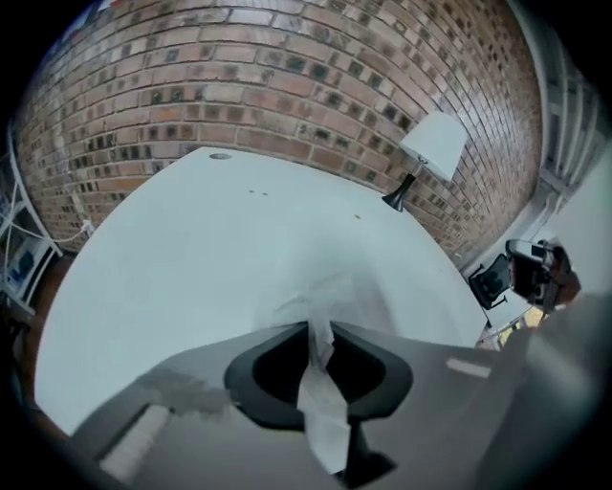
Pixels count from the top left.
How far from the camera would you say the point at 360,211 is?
About 12.9 inches.
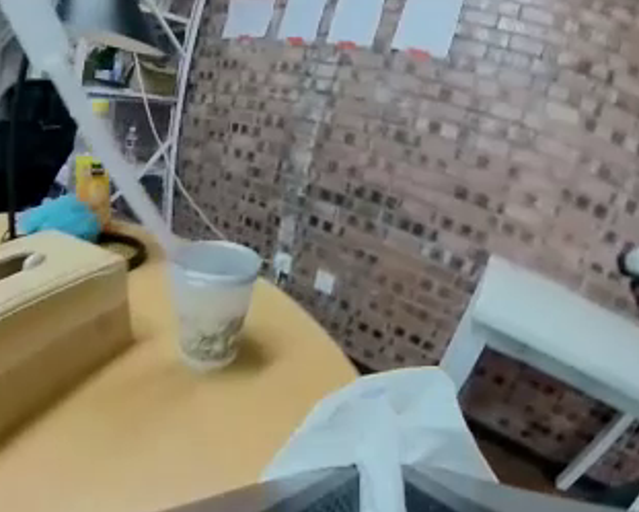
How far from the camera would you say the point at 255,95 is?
About 57.8 inches.
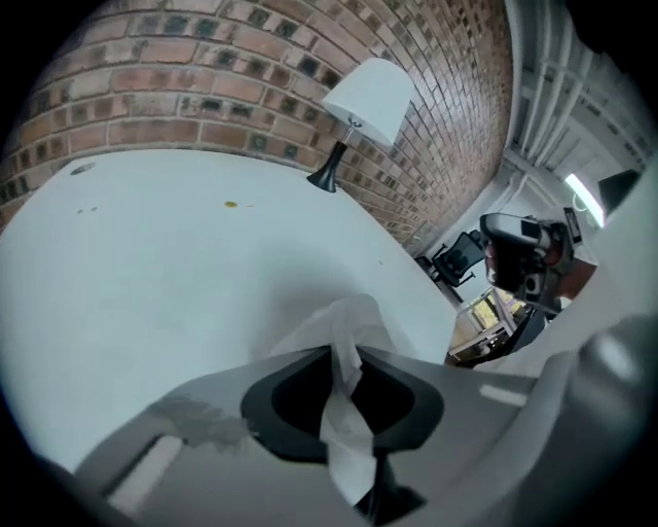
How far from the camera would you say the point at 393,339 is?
About 6.4 inches.
